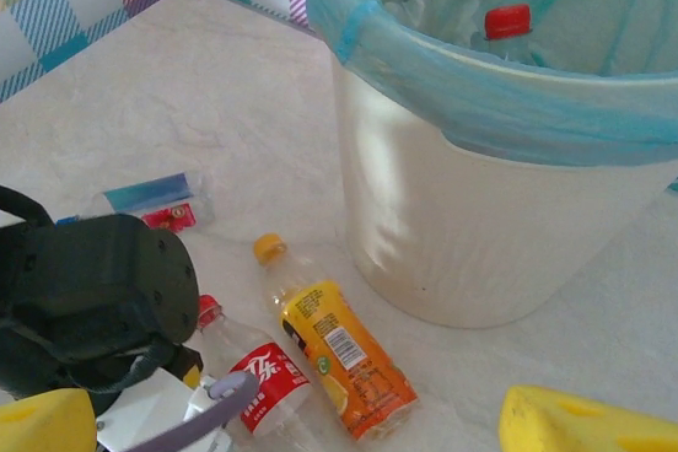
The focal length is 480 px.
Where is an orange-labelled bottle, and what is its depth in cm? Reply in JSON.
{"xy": [338, 354], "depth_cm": 38.1}
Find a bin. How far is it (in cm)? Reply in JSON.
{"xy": [478, 231], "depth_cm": 29.6}
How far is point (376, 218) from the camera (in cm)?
36.4
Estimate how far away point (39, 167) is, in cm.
60.6
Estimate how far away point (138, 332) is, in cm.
21.0
